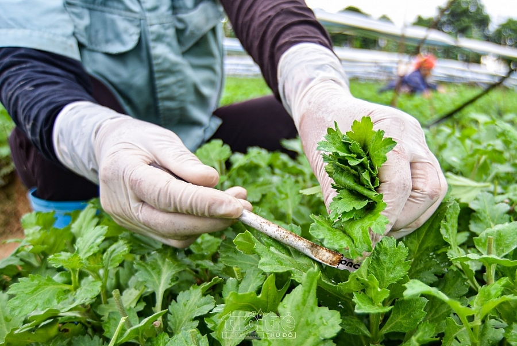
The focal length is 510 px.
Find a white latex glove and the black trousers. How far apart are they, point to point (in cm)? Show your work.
White latex glove: at (142, 182), depth: about 50.6 cm
Black trousers: at (232, 131), depth: about 95.2 cm
Difference in the image plane: about 10.9 cm
Depth difference = 95.2 - 50.6 = 44.6 cm
Distance = sqrt(difference in the image plane^2 + depth difference^2) = sqrt(10.9^2 + 44.6^2) = 45.9 cm
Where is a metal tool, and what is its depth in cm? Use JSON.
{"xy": [290, 237], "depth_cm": 43.1}
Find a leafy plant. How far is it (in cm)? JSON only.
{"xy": [354, 188], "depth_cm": 40.7}
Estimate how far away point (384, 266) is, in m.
0.38
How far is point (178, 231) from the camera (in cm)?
49.6
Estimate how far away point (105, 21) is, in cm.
75.4
